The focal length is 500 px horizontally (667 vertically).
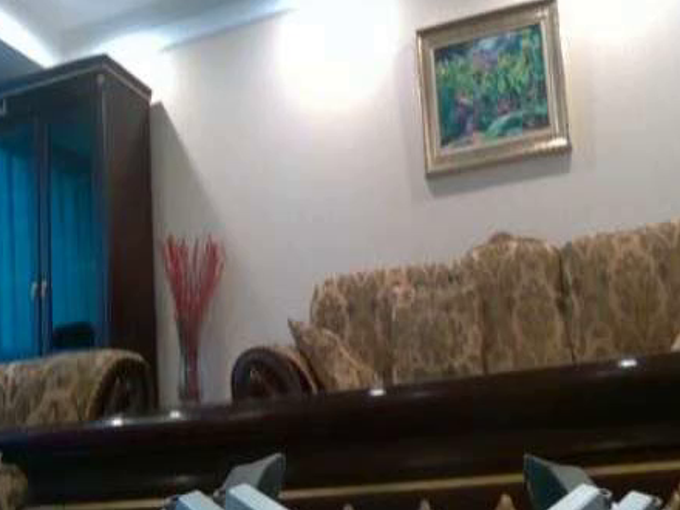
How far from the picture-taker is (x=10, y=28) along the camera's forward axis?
3.457 m

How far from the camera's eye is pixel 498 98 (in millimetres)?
2819

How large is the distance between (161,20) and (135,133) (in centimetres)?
66.5

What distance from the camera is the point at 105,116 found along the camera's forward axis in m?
3.148

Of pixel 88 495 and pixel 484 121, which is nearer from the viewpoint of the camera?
pixel 88 495

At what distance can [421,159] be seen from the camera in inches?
115.13

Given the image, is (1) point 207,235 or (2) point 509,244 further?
(1) point 207,235

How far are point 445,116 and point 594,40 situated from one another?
33.52 inches

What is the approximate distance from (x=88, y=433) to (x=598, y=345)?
2053 millimetres

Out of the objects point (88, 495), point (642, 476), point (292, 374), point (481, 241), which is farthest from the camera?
point (481, 241)

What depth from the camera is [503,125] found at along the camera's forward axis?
2.795 m

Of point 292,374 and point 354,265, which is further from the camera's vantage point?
point 354,265

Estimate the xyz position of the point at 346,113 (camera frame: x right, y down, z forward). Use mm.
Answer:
(50, -640, 3104)

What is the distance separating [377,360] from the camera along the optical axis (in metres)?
2.451

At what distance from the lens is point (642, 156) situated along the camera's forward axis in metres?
2.544

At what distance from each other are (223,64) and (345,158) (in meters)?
1.001

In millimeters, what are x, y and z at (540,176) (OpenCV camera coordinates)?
(1100, -322, 2700)

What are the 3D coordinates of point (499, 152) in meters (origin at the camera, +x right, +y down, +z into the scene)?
(0.898, -0.431, 2.779)

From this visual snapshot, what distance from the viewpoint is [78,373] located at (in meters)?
1.666

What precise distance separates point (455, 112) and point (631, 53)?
0.957 metres

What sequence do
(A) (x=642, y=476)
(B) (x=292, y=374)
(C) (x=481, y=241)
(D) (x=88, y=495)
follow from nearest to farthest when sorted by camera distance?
1. (A) (x=642, y=476)
2. (D) (x=88, y=495)
3. (B) (x=292, y=374)
4. (C) (x=481, y=241)

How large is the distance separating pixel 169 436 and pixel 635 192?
2557mm

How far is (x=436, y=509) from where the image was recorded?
67.4 cm
